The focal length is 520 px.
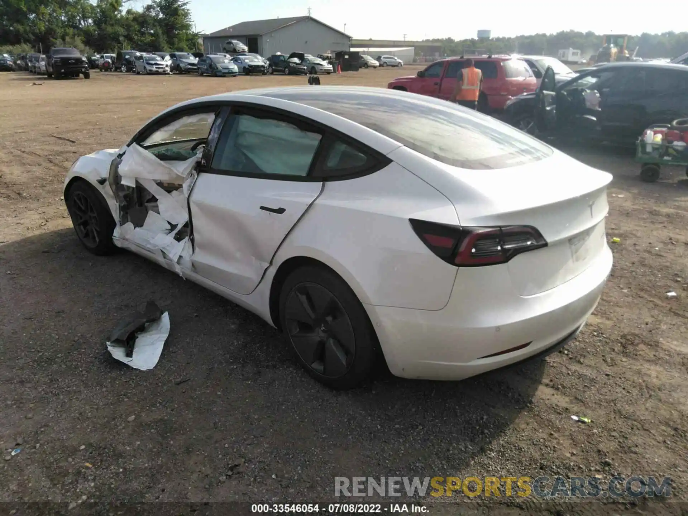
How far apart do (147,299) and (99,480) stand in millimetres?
1920

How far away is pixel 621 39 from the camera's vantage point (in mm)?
31922

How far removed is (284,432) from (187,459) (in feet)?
1.60

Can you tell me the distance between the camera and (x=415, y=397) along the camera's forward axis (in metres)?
2.99

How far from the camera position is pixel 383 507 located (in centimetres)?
230

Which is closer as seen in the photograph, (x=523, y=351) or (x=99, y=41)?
(x=523, y=351)

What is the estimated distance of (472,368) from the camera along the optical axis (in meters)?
2.50

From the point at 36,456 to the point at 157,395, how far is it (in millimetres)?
651

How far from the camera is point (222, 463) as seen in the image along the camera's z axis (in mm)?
2508

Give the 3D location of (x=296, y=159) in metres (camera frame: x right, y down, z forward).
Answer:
(-0.28, -0.58, 3.07)

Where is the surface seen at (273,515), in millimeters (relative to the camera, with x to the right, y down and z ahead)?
(-303, 1110, 2248)

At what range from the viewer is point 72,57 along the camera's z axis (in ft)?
108

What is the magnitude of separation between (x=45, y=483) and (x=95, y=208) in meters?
2.83

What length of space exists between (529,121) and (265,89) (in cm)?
854

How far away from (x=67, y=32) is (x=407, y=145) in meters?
71.2

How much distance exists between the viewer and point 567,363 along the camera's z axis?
3.28m

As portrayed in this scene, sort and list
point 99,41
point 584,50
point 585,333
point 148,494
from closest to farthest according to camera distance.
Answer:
point 148,494 → point 585,333 → point 99,41 → point 584,50

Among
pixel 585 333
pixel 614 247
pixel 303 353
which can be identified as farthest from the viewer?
pixel 614 247

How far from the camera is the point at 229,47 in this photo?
175 ft

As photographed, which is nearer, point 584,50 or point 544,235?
point 544,235

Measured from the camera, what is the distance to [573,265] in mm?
2660

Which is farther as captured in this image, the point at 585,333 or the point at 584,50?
the point at 584,50

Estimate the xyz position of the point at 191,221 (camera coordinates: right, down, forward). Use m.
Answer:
(-1.07, -0.26, 3.67)
